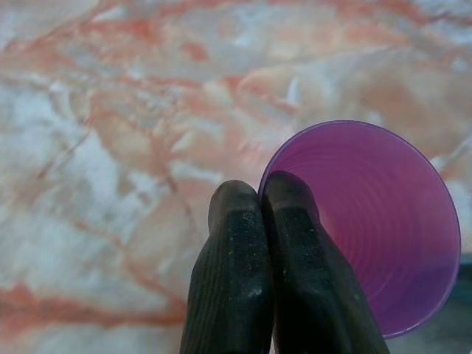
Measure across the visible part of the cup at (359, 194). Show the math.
True span ≈ 7.2 cm
Edges: (303, 130), (447, 296)
Span in pixels = √((447 − 303)² + (296 − 130)²) = 220 px
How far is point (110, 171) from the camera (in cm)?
20.2
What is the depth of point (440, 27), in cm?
35.1
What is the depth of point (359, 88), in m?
0.28
